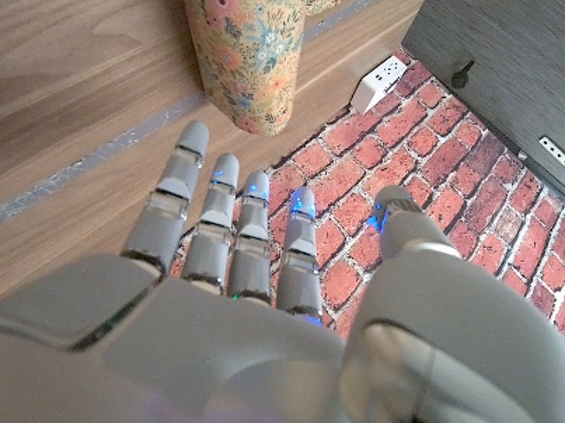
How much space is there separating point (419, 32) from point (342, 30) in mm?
1649

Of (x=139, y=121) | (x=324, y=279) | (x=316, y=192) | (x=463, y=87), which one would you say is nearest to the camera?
(x=139, y=121)

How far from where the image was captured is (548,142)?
1662 mm

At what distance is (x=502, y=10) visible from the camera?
151.8cm

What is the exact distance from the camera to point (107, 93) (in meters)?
0.249

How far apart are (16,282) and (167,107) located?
222 mm

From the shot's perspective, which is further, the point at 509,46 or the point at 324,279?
the point at 509,46

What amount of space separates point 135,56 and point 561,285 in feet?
3.037

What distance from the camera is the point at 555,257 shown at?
740 millimetres

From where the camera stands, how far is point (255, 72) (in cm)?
24.2

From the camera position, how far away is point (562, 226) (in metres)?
0.792

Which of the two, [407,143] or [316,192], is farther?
[407,143]

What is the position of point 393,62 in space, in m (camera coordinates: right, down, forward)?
(0.264, -0.327, 0.758)

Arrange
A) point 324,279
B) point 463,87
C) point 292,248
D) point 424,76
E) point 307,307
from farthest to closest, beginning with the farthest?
point 463,87 > point 424,76 > point 324,279 > point 292,248 > point 307,307

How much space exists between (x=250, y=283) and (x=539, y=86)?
6.654 ft

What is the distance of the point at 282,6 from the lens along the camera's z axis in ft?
0.670

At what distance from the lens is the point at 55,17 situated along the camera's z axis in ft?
0.624

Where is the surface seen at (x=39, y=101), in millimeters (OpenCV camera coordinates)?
(-164, -68, 214)

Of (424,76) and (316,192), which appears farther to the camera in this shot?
(424,76)

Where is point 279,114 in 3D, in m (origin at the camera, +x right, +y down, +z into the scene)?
(-0.003, -0.084, 0.297)

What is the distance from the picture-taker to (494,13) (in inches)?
60.93

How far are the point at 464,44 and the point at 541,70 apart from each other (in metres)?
0.381

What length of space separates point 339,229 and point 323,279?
4.28 inches
